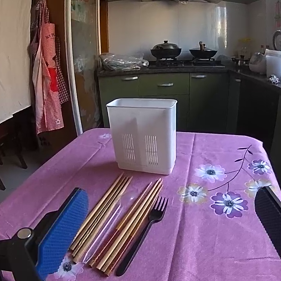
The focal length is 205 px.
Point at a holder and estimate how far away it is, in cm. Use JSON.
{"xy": [142, 134], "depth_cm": 42.0}
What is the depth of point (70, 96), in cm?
130.1
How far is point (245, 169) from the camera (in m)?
0.457
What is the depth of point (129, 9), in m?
2.038
